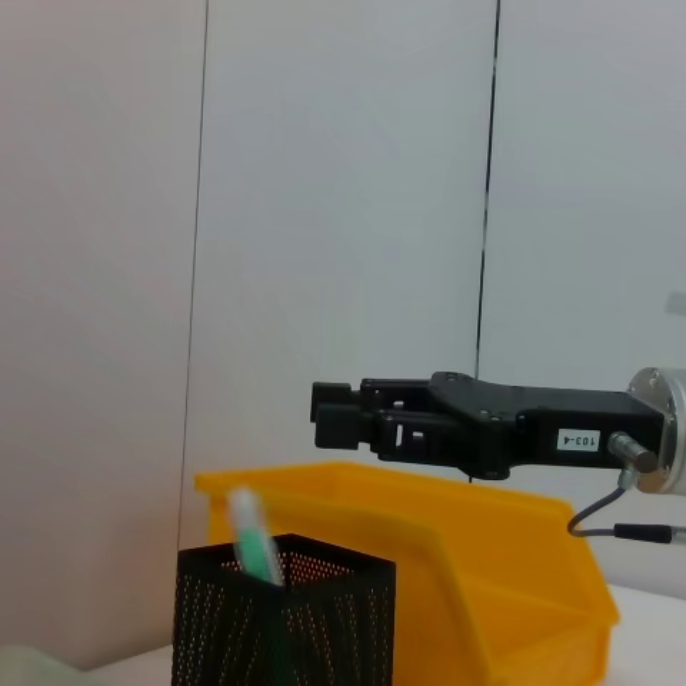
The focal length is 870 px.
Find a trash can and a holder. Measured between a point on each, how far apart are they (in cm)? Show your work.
Trash can: at (495, 573), depth ≈ 53.4 cm
Holder: at (282, 619), depth ≈ 34.0 cm
Offset across the image ≈ 13.0 cm
Depth offset = 53.4 - 34.0 = 19.4 cm
Distance = sqrt(offset across the image^2 + depth offset^2) = sqrt(13.0^2 + 19.4^2) = 23.4 cm
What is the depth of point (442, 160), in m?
0.836
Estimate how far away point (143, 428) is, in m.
0.573
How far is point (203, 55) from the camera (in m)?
0.599
